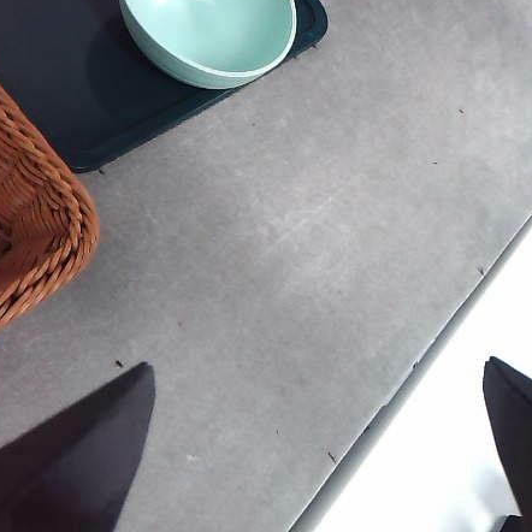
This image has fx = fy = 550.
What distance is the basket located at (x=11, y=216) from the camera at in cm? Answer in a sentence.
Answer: The basket appears at a camera distance of 30.3 cm.
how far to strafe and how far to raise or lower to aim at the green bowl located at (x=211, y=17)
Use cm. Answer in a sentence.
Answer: Pointing the fingers straight at the green bowl calls for a shift of 8.4 cm to the left and 8.6 cm up.
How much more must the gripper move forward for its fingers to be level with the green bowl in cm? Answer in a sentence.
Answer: The forward distance from the fingertips along the tool axis to the green bowl is 34.5 cm.
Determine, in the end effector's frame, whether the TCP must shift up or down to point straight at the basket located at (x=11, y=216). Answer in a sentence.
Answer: In the end effector's frame, pointing straight at the basket located at (x=11, y=216) requires the gripper to move down.
